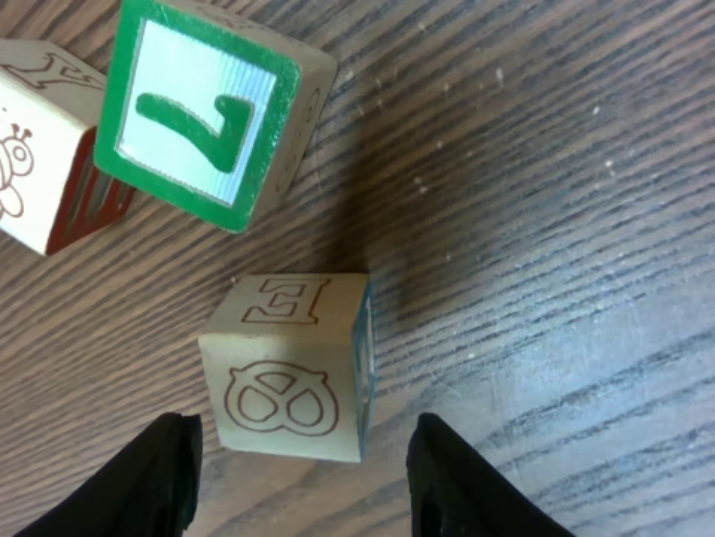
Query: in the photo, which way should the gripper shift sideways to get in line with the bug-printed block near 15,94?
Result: Left
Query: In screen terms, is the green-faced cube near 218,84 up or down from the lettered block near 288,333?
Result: Up
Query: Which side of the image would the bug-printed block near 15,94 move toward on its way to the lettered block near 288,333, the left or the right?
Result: Right
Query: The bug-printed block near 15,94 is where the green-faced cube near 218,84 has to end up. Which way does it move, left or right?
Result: Left
